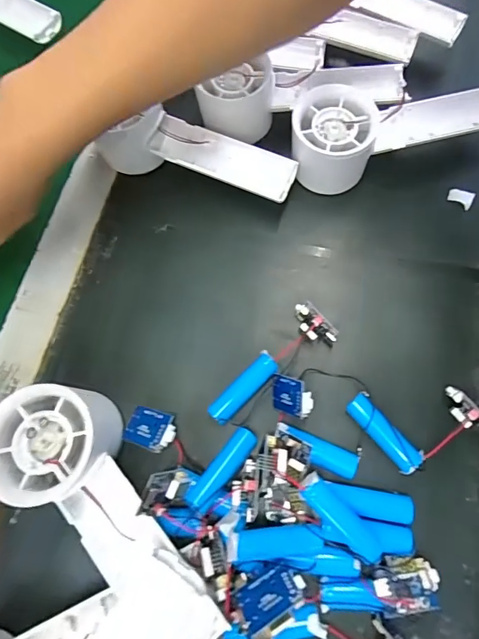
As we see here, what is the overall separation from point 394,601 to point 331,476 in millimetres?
64

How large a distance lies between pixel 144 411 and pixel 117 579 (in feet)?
0.28

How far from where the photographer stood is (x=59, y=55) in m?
0.21

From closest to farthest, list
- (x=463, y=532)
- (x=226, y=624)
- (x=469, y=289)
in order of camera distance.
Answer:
(x=226, y=624)
(x=463, y=532)
(x=469, y=289)

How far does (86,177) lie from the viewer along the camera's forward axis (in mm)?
308

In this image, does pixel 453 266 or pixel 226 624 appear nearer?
pixel 226 624

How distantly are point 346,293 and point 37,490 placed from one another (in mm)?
211

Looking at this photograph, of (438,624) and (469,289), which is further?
(469,289)

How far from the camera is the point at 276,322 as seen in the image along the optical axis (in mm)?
296

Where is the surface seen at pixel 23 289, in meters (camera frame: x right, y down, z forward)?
(-0.154, -0.024, 0.316)

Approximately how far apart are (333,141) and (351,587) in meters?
0.26

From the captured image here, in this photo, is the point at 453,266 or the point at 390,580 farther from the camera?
the point at 453,266

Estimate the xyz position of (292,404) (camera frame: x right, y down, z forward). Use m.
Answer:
(0.032, 0.048, 0.262)

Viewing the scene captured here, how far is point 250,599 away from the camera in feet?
0.75

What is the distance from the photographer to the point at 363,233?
303mm

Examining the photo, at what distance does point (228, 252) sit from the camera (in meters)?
0.30

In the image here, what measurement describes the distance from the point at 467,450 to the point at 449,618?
0.284ft

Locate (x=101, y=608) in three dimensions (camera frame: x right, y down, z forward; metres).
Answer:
(-0.071, 0.148, 0.250)

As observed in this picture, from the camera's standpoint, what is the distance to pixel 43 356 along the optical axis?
11.88 inches

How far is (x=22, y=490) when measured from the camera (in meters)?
0.23

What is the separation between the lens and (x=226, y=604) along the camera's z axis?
24.1 cm

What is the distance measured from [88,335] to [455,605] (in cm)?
26.8

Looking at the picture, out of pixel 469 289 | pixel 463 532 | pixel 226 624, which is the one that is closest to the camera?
pixel 226 624
